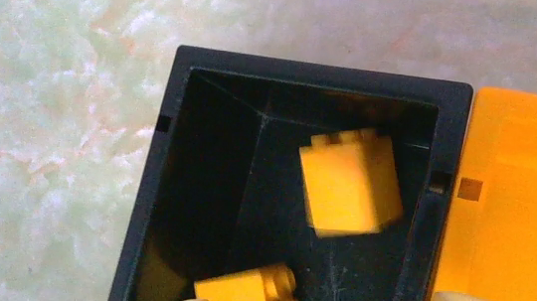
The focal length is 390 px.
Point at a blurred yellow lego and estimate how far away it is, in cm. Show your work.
Pixel: (350, 184)
Endpoints: (344, 131), (357, 233)
Size in pixels = √((357 − 344)² + (233 − 131)²) = 103 px
Real size ≈ 4.8 cm
Depth = focal length × real size ÷ size in pixels = 390 × 4.8 ÷ 103 = 18.2 cm
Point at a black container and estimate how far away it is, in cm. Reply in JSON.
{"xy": [153, 212], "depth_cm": 16.0}
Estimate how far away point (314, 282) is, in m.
0.21
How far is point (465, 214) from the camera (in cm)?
12.5
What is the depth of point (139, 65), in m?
0.27
